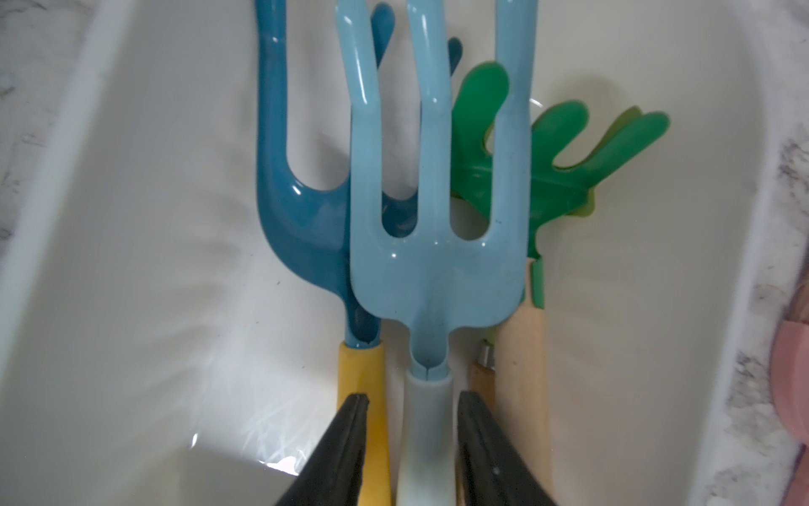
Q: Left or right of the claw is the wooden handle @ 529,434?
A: For the wooden handle @ 529,434, it's right.
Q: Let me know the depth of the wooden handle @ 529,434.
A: Its depth is about 83mm.
